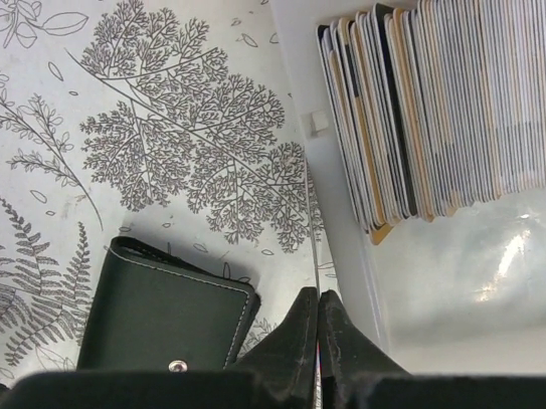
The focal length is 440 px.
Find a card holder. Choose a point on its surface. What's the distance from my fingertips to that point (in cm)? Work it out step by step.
Where the fingertips would meet: pixel (319, 299), depth ~ 14.9 cm
Card holder: pixel (171, 312), depth ~ 20.3 cm
Ahead = object depth - fingertip depth = 20.3 - 14.9 = 5.4 cm
Right of the fingertips ~ -7.0 cm
Down from the fingertips ~ 1.2 cm
Straight-line distance = sqrt(ahead**2 + right**2 + down**2) = sqrt(5.4**2 + (-7.0)**2 + 1.2**2) = 8.9 cm
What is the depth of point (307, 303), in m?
0.125
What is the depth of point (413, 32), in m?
0.138
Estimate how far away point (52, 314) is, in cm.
22.8
